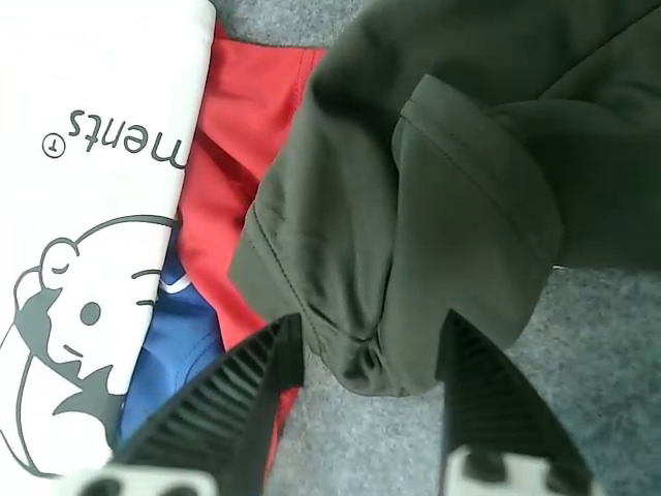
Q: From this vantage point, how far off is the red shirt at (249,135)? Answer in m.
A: 0.222
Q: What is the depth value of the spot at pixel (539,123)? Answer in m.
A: 0.178
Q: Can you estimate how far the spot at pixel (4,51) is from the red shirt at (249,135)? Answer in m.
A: 0.125
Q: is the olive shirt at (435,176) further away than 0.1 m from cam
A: Yes
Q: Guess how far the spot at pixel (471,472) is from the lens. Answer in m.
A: 0.073
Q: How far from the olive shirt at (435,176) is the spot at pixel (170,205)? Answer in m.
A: 0.117
